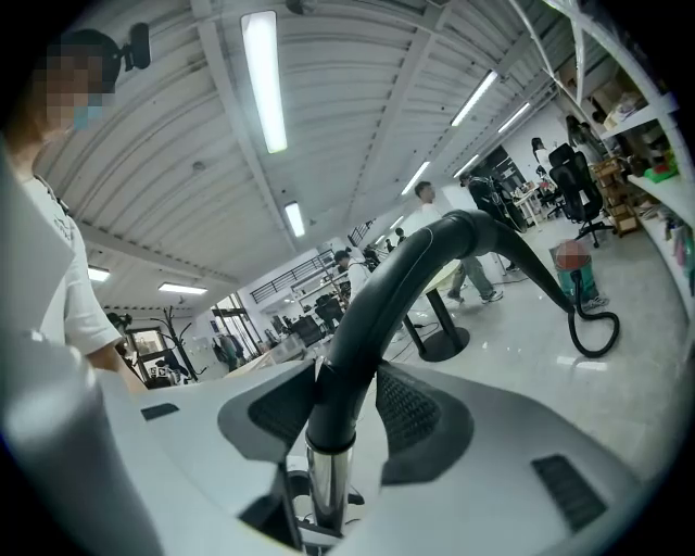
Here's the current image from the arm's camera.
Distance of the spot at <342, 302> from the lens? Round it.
~3.41 m.
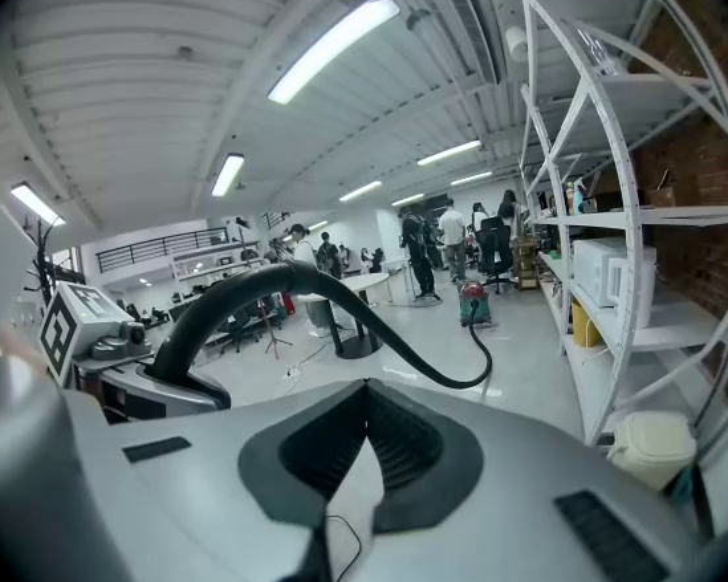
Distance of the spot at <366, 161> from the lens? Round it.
~3.70 m.
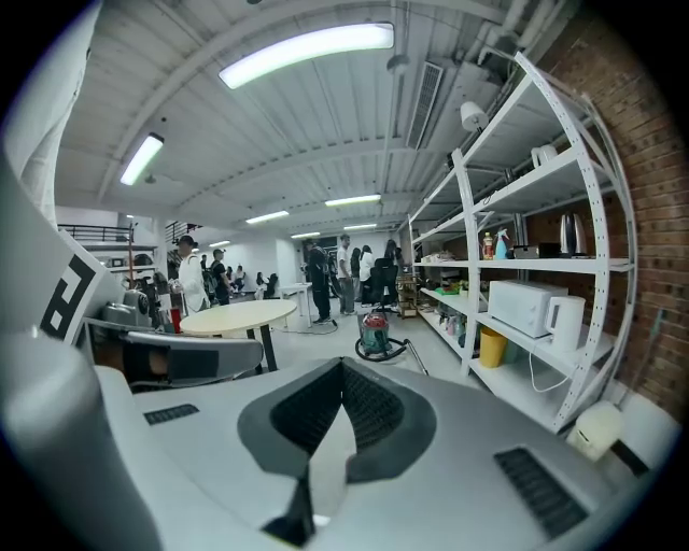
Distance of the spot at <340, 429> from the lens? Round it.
~0.85 m.
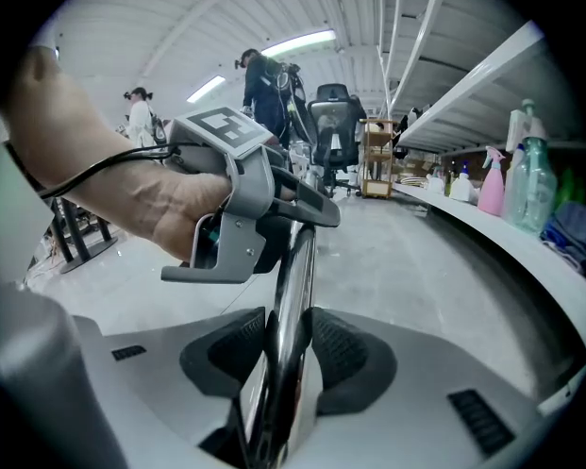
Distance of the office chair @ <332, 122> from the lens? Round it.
~1.18 m.
